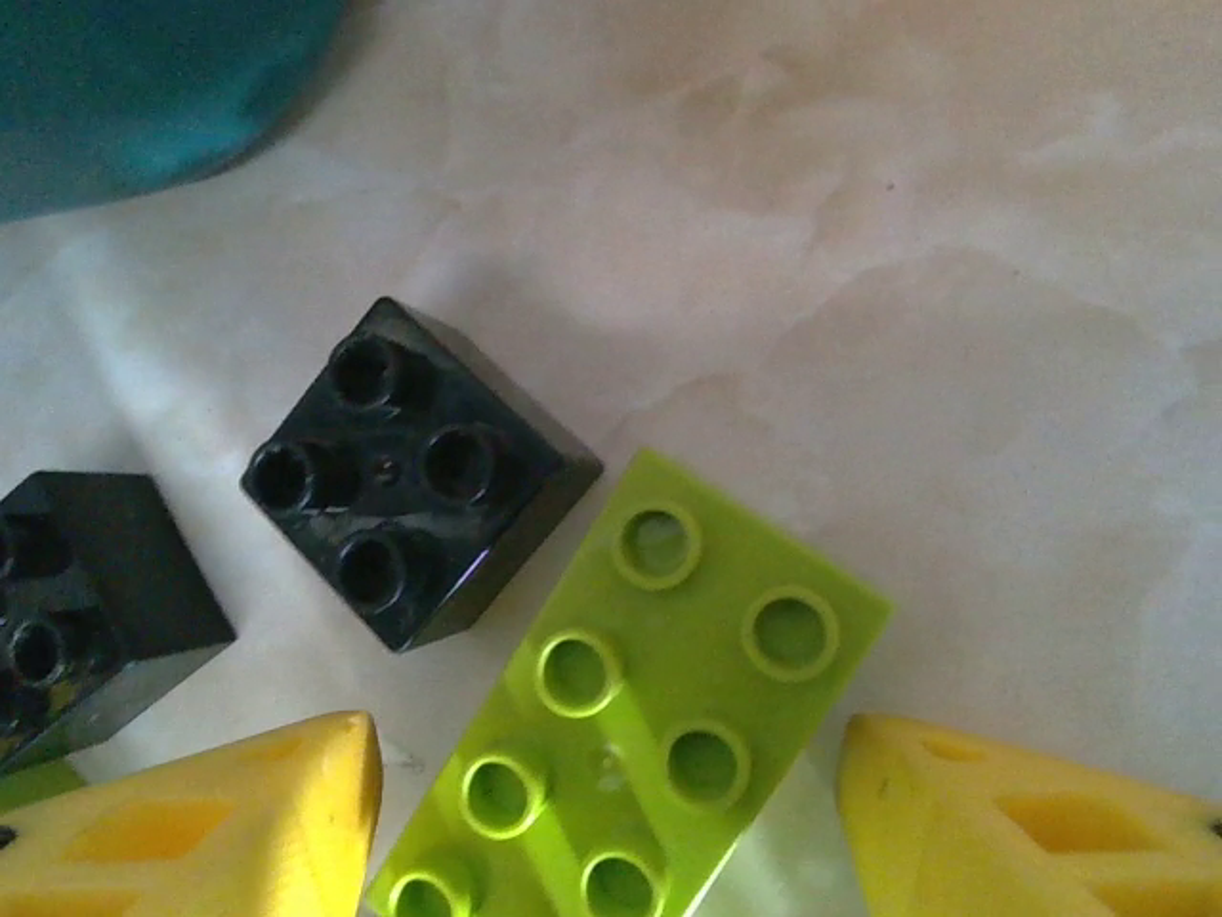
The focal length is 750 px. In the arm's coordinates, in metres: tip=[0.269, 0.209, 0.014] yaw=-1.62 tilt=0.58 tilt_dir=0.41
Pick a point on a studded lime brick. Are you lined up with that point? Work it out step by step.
Studded lime brick: at (694, 644)
Going straight down, the gripper lands at: (616, 750)
Offset right in the image ≈ 0.012 m
Offset up in the image ≈ 0.016 m
Image right, in the arm's axes = (cos(yaw), sin(yaw)) = (cos(-1.62), sin(-1.62)) = (-0.049, -0.999)
Image up, in the arm's axes = (-sin(yaw), cos(yaw)) = (0.999, -0.049)
Move = offset right × image right + offset up × image up = 0.012 × (-0.049, -0.999) + 0.016 × (0.999, -0.049) = (0.015, -0.013) m
New position = tip + move = (0.269, 0.209) + (0.015, -0.013) = (0.284, 0.196) m
Length of the move = √(0.015² + (-0.013)²) = 0.01985 m
Lined up (within 0.02 m)? 0.01985 < 0.02, so yes
